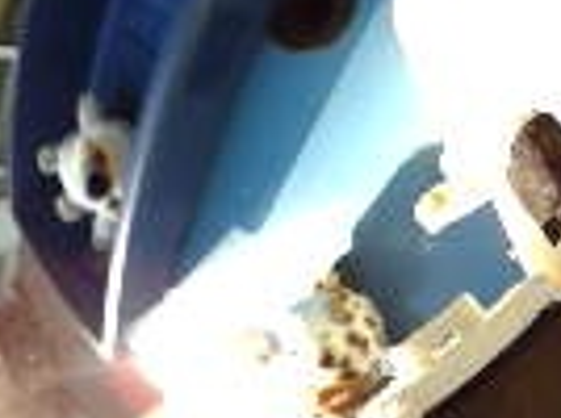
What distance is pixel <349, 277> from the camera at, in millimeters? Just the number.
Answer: 249
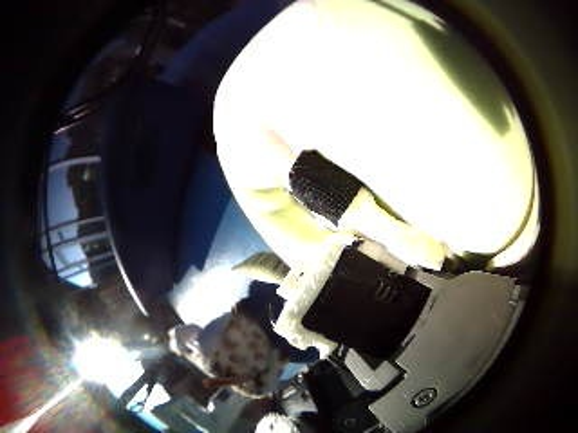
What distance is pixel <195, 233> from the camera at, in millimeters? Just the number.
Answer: 153
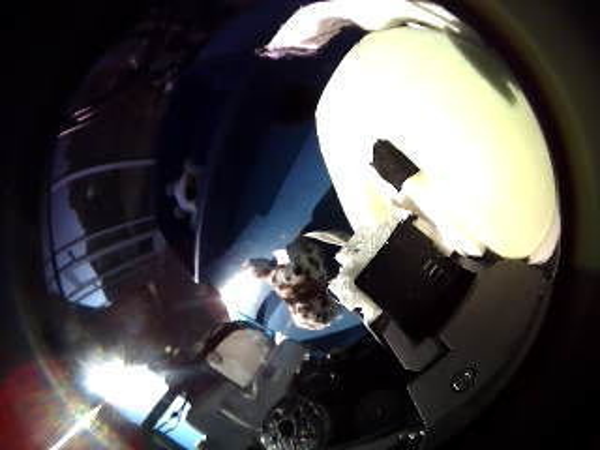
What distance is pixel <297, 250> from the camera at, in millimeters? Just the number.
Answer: 172
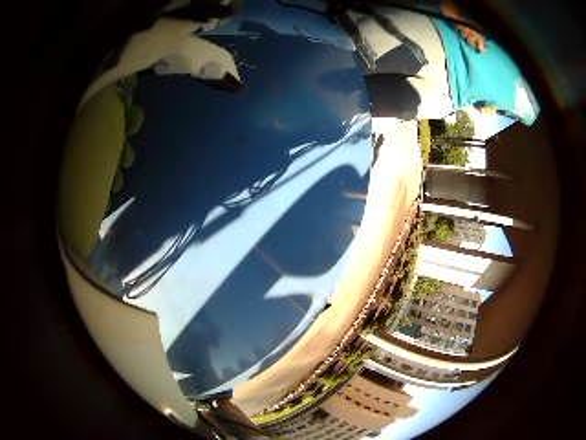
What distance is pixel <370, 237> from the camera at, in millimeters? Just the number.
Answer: 2332
